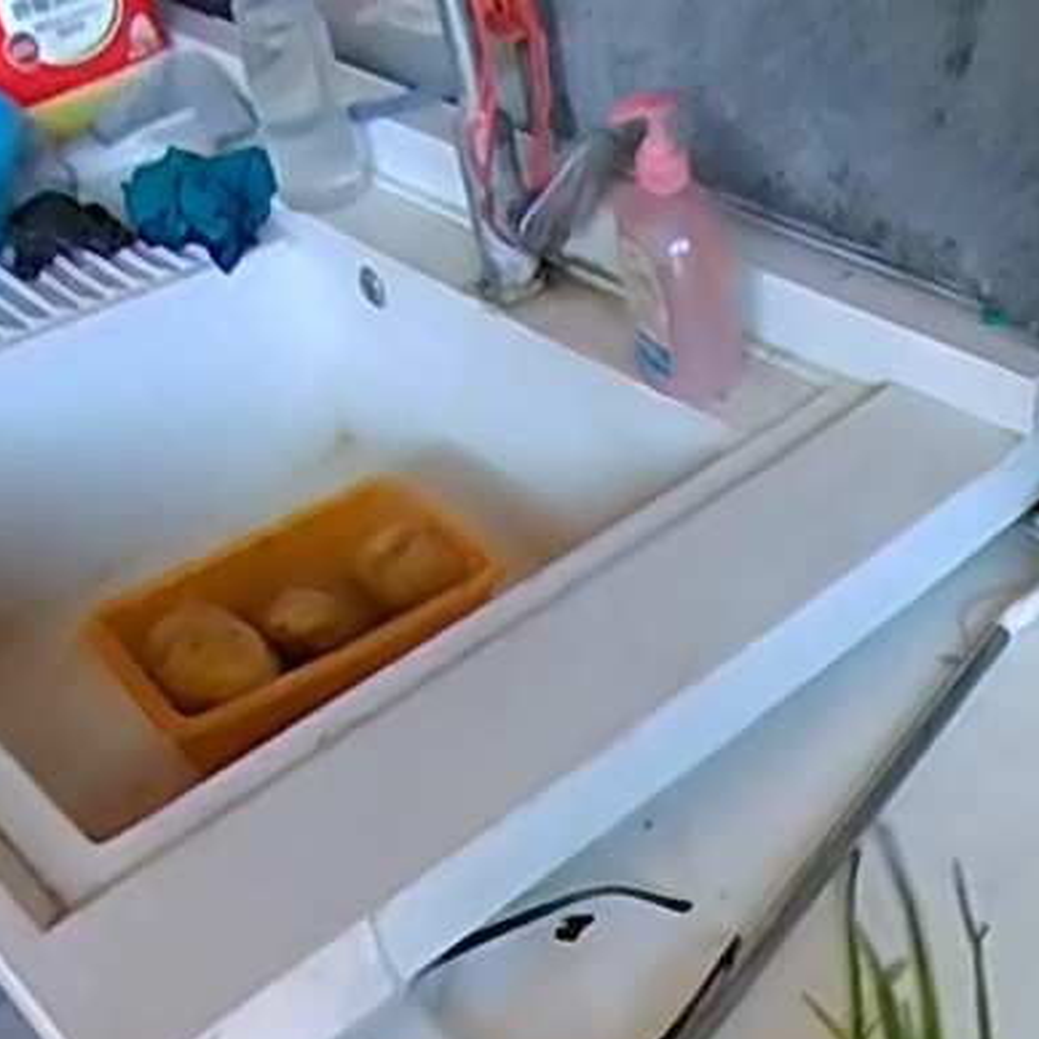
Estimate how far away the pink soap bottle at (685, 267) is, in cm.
95.1
